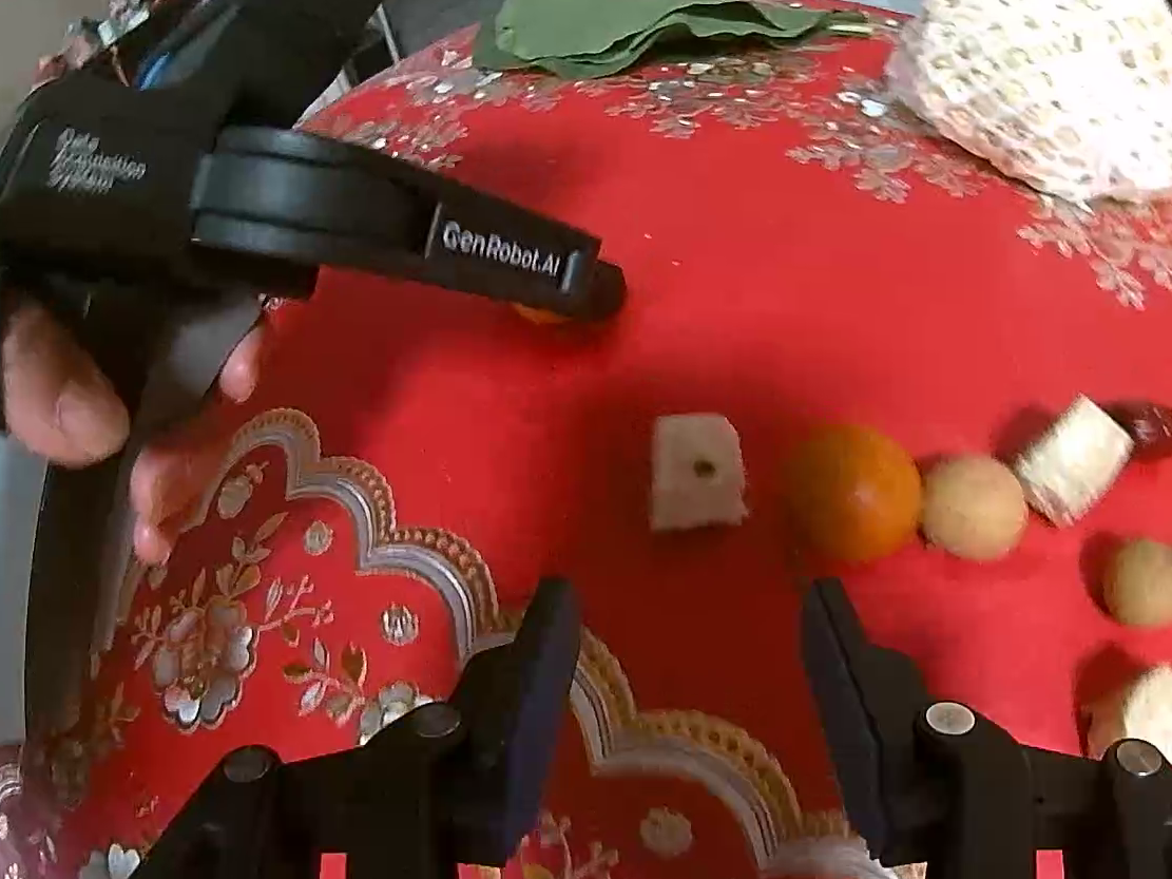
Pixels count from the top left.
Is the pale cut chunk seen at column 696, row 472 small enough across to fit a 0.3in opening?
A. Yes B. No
B. No
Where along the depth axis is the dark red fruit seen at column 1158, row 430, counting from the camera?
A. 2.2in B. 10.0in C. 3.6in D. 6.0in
D. 6.0in
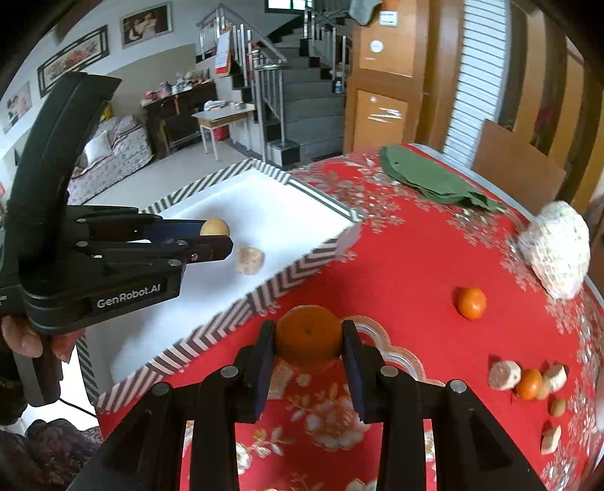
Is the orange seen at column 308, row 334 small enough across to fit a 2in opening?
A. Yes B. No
A. Yes
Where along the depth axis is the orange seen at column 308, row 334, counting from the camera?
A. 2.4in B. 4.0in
B. 4.0in
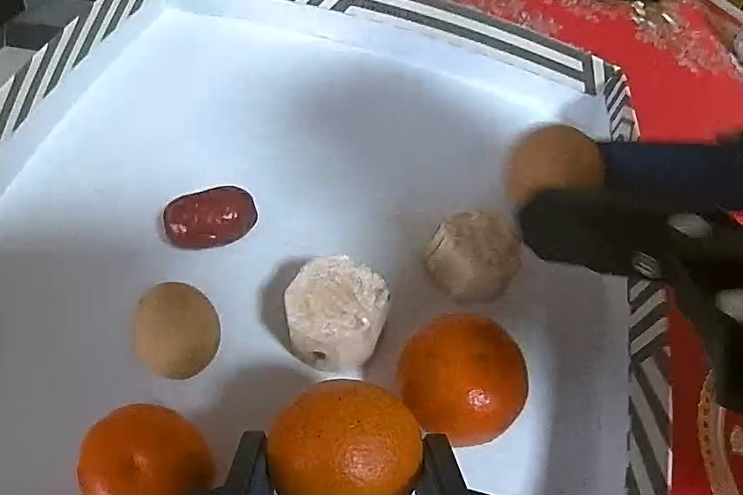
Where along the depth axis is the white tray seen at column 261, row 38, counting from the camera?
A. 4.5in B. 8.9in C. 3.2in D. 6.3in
B. 8.9in
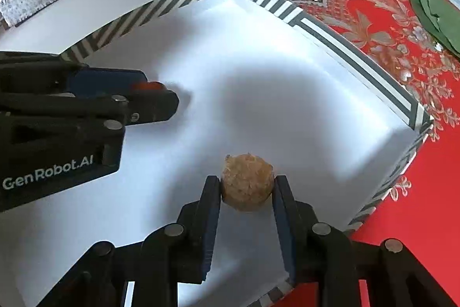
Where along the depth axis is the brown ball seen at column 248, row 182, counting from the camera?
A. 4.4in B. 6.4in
A. 4.4in
